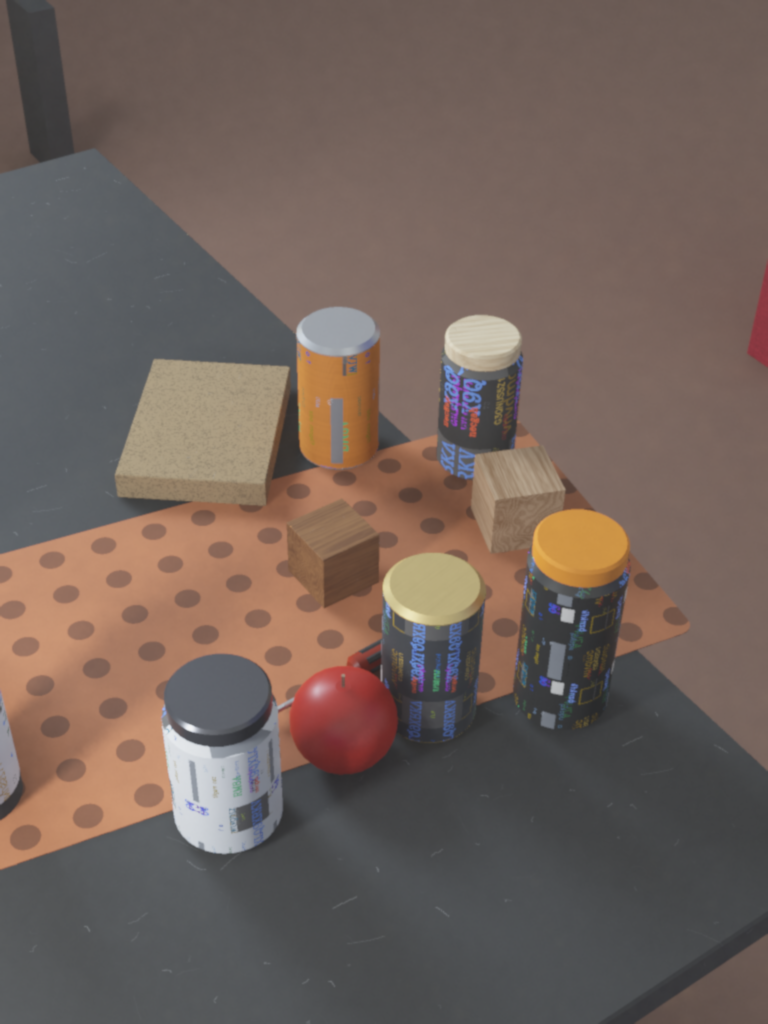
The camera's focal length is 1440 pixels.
the box located at x=205, y=433 camera distance: 47 in
the can located at x=338, y=387 camera distance: 45 in
the jar located at x=478, y=391 camera distance: 44 in
the point at x=486, y=494 camera distance: 44 in
the point at x=728, y=125 camera distance: 135 in
the point at x=423, y=163 camera distance: 128 in
nearest to cam (the point at x=243, y=382|the point at x=272, y=831): the point at x=272, y=831
camera range to the point at x=575, y=645: 36 in
